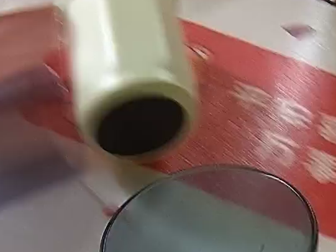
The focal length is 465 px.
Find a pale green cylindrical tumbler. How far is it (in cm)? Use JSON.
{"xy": [129, 66], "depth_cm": 24.3}
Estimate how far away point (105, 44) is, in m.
0.25
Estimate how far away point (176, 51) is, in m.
0.27
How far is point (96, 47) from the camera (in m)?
0.26
